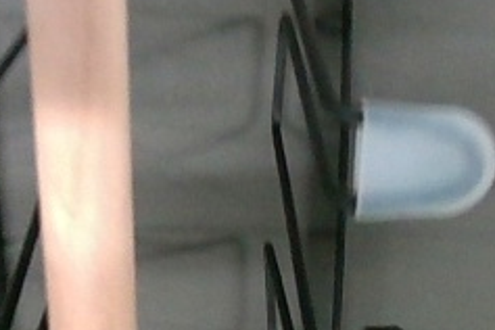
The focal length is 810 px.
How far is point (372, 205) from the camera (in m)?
0.142
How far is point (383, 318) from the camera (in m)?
0.322
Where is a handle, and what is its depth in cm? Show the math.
Location: (78, 143)
Endpoints: (39, 191), (133, 184)
Apparent size = sqrt((133 - 39)^2 + (191 - 184)^2) = 94 px
Actual size ≈ 1.3 cm
Depth = focal length * actual size / apparent size = 810 * 1.3 / 94 = 11.2 cm
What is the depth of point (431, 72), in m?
0.293
